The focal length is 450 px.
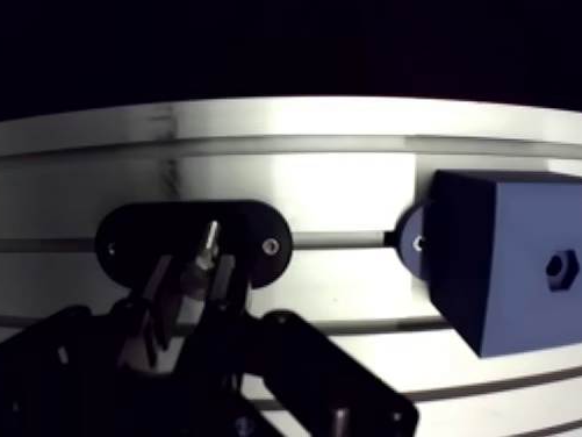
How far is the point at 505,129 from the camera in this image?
22.3 centimetres

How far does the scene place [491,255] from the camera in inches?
6.38

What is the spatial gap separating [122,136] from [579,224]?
223 mm

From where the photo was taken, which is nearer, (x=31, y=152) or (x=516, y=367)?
(x=31, y=152)

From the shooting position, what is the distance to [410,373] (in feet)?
0.81

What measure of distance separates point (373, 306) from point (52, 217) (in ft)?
0.61

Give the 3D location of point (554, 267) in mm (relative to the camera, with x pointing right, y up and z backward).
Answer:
(117, -21, -172)

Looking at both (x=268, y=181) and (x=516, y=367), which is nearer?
(x=268, y=181)

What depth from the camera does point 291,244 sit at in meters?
0.22

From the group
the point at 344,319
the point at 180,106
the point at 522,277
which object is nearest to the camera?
the point at 522,277

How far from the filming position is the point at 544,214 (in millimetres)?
160

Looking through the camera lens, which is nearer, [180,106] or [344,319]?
[180,106]

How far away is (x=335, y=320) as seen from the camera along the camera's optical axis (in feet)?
0.81

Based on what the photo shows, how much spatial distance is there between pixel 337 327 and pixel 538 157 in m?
0.15

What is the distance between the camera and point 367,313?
238mm

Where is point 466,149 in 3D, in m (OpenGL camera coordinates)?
(0.096, 0.038, -0.230)

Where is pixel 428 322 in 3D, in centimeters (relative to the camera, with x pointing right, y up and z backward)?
(8.1, -6.1, -24.9)

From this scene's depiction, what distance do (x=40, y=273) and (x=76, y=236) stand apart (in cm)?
3.6

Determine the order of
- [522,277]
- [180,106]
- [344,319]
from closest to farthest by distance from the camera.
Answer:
1. [522,277]
2. [180,106]
3. [344,319]

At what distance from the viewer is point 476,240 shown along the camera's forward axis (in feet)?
0.57

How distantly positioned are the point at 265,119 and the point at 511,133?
13.6cm

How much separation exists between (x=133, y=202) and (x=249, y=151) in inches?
2.63

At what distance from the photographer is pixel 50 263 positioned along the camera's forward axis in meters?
0.23
